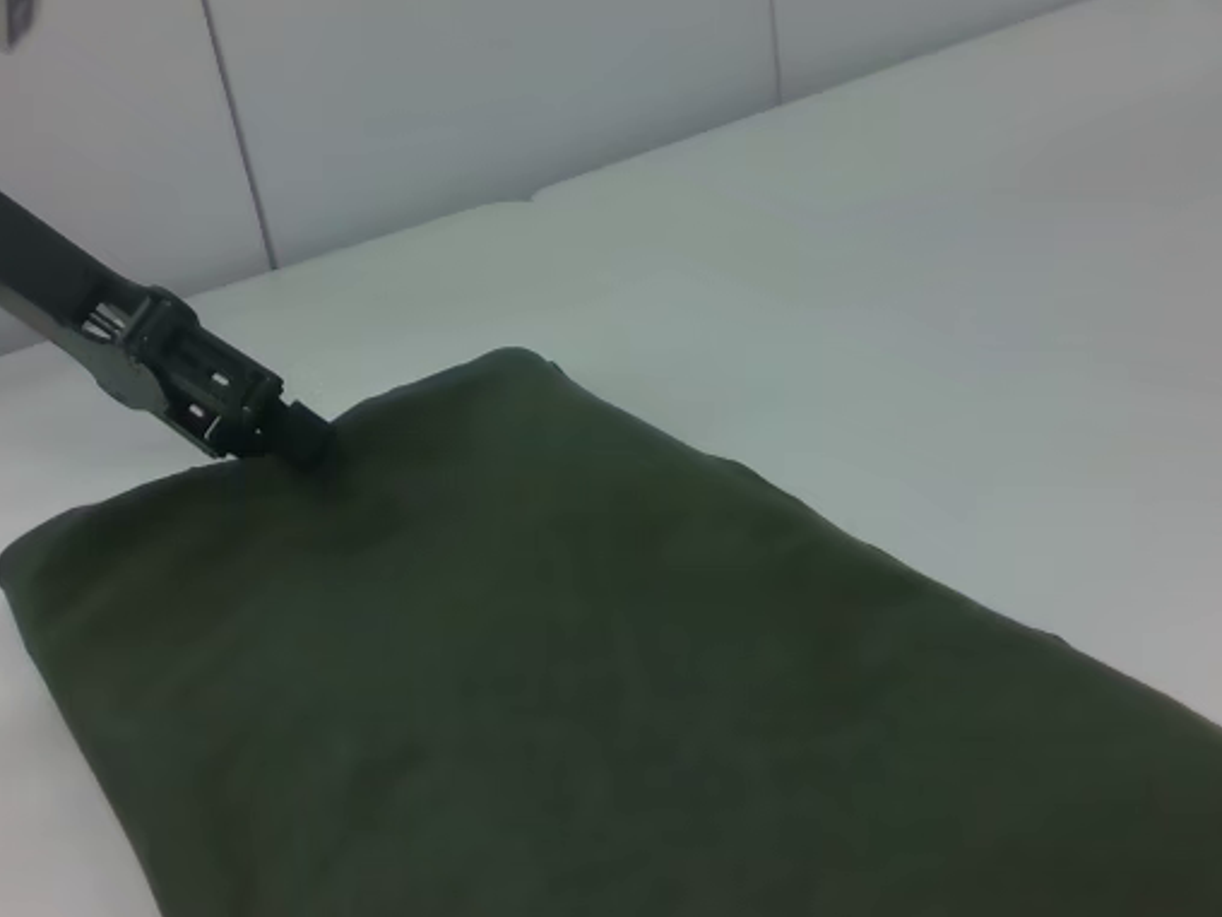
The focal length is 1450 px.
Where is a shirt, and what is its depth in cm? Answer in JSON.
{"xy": [564, 703], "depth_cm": 41.0}
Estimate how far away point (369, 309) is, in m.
0.76
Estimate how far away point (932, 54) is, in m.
1.06
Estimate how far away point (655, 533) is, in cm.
48.6
